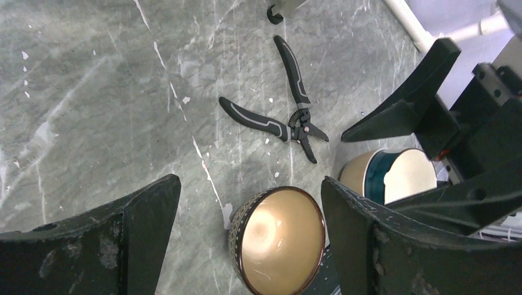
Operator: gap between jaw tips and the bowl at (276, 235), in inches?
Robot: Measured from the fingertips, the bowl at (276, 235) is 7.4 inches away.
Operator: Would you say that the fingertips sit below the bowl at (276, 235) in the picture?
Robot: No.
